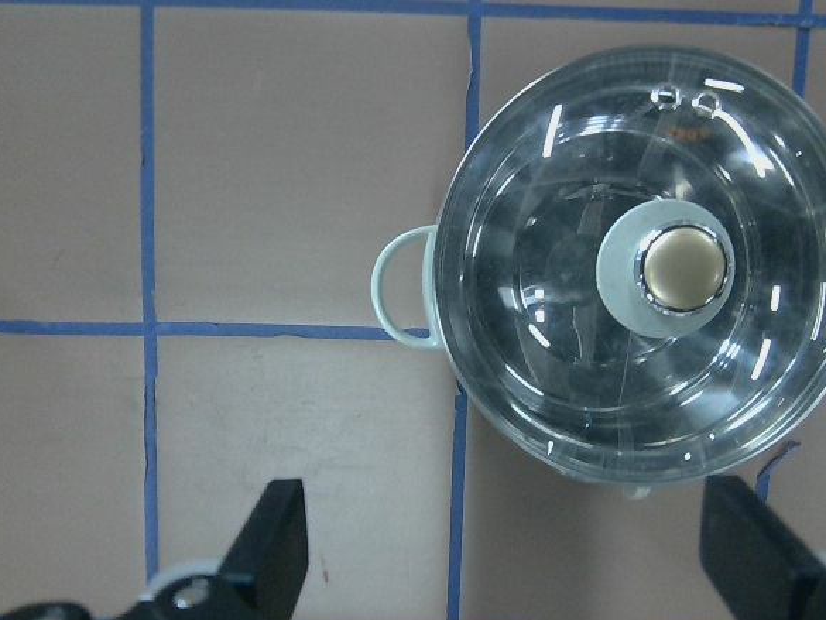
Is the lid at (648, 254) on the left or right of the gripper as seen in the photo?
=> right
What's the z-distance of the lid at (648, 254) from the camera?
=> about 30 cm
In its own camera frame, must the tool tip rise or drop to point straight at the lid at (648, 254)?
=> up
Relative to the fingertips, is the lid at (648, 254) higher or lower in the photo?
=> higher
